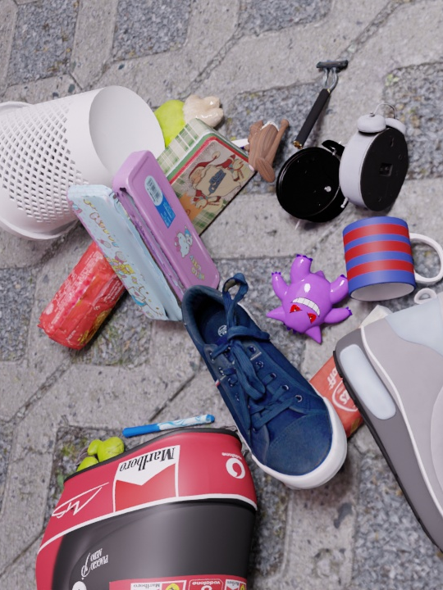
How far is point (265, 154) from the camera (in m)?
0.933
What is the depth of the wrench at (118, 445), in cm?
97.3
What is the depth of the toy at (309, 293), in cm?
88.8
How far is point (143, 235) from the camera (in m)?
0.876
